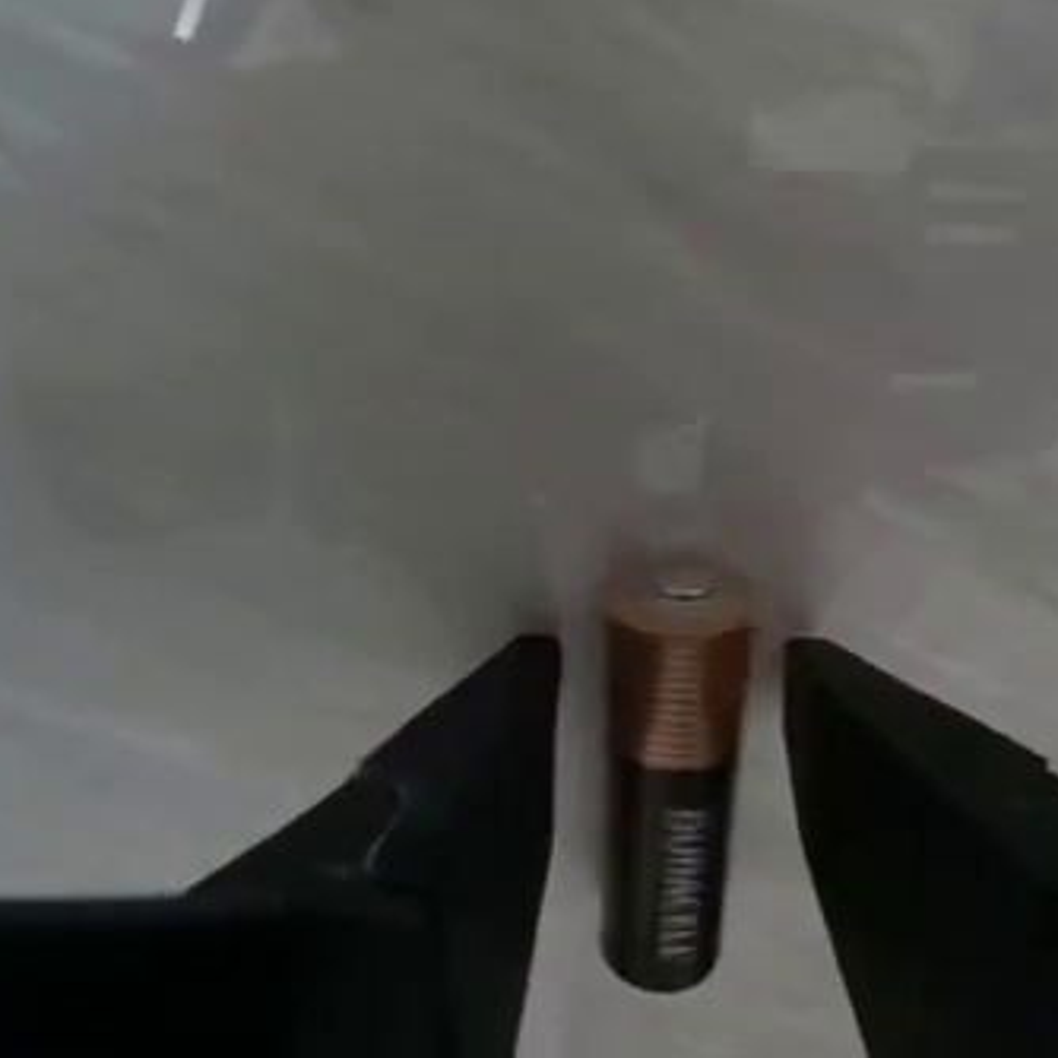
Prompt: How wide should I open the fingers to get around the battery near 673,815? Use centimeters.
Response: Around 1.2 cm.

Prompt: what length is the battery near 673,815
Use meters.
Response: Around 0.045 m.

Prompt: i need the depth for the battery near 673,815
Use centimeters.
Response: Around 10.0 cm.

